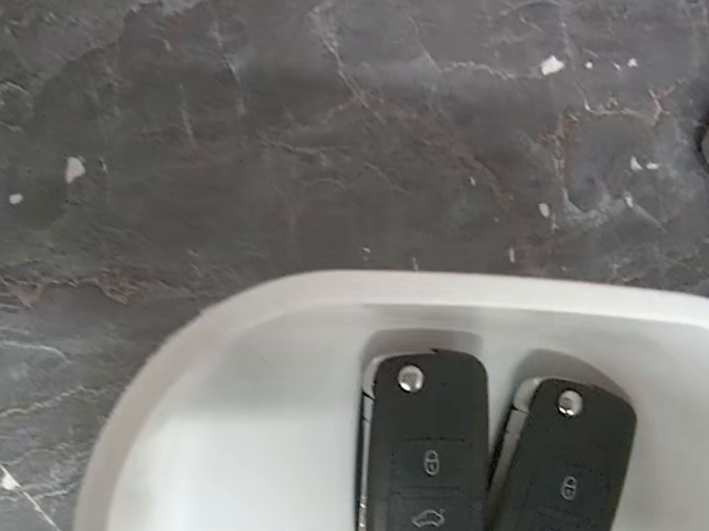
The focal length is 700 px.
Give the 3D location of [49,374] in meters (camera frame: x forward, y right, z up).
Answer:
(0.171, -0.079, -0.026)

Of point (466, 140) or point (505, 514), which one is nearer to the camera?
point (505, 514)

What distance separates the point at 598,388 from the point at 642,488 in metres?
0.030

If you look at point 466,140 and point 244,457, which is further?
point 466,140

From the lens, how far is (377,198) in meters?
0.200

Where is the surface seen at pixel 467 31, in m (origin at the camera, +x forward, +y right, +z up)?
(0.210, 0.029, 0.060)

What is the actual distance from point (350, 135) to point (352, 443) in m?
0.079

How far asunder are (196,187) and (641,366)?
11.8cm

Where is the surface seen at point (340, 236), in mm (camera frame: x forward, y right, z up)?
(197, -5, 7)

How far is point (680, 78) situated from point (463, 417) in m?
0.120

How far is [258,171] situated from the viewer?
0.625 feet

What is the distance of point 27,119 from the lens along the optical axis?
173 mm

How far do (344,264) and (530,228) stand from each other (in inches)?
2.22

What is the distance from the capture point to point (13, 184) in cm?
17.1

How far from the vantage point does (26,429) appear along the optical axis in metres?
0.169

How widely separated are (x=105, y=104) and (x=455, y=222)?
10.0 centimetres

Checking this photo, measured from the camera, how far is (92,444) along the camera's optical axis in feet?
0.569

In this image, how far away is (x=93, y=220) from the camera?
17.7cm

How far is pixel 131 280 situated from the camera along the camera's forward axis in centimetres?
17.9

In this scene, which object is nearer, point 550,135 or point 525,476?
point 525,476

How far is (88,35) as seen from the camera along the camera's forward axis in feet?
0.585
